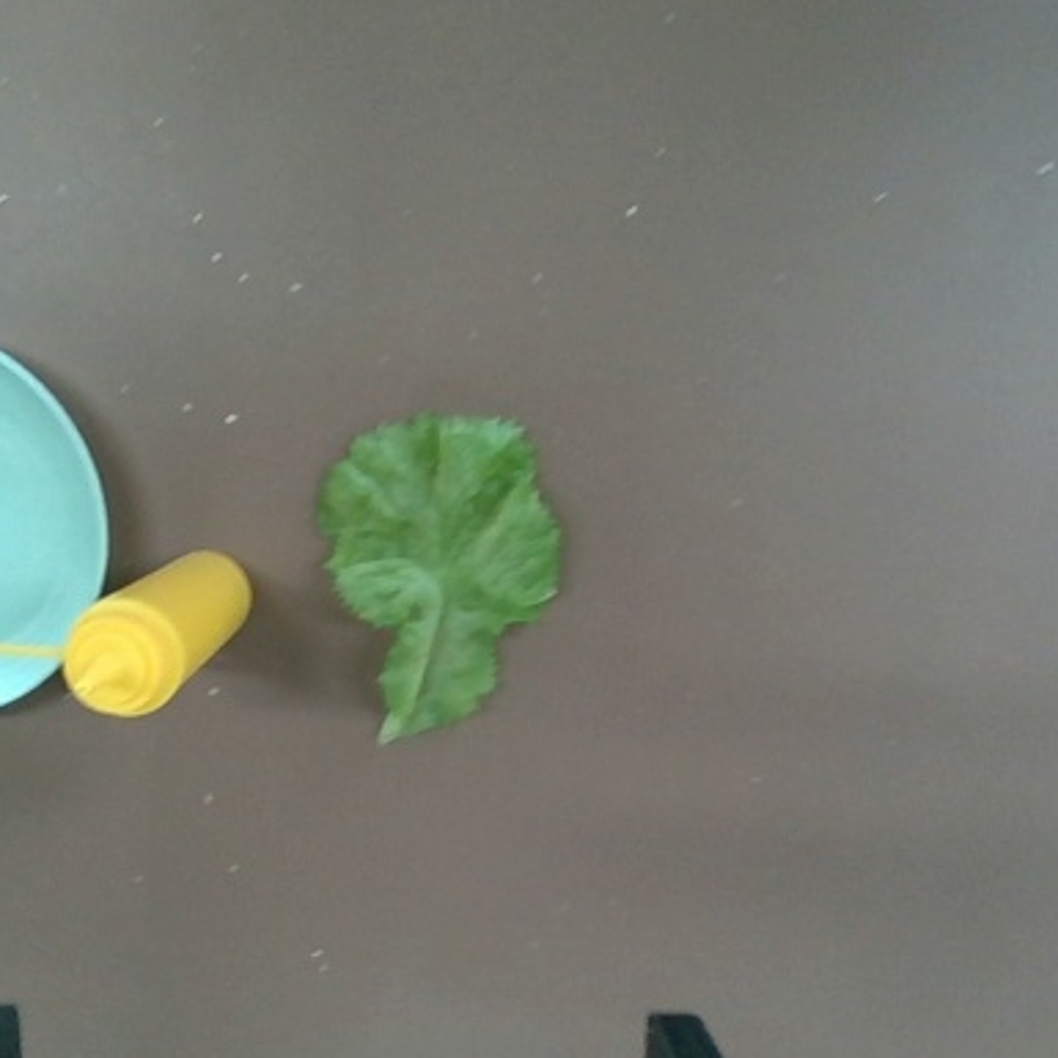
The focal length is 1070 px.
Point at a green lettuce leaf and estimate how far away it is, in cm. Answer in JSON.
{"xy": [441, 529], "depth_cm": 52.6}
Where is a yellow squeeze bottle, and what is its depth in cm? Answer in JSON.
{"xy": [147, 633], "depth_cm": 40.7}
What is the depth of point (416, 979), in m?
0.596
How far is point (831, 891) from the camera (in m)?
0.566
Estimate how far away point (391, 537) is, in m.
0.530
